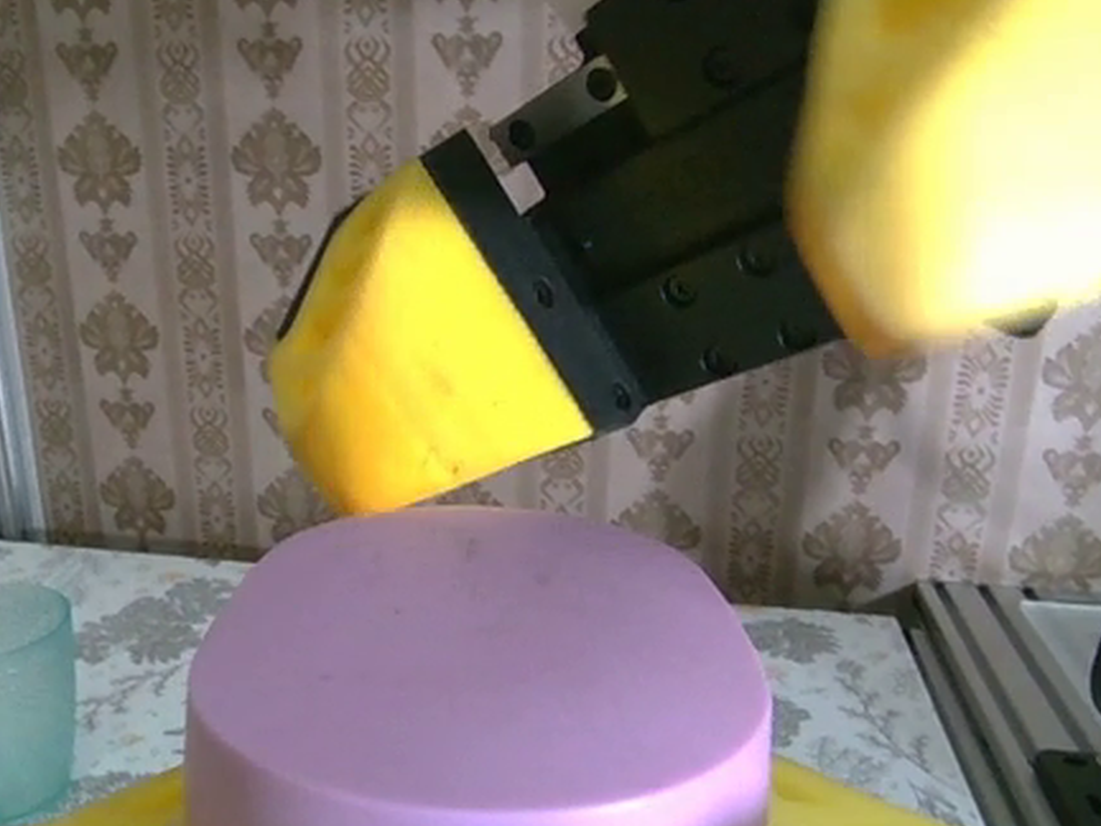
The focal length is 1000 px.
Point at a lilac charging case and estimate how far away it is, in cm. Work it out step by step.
Position in the image: (475, 740)
Opposite edges: (187, 780), (768, 780)
Apparent span = 768 − 187 = 581 px
True span ≈ 3.5 cm
Depth = focal length × true span / apparent span = 1000 × 3.5 / 581 = 6.0 cm
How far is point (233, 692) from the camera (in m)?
0.061
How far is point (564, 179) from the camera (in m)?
0.189
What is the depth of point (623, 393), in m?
0.190
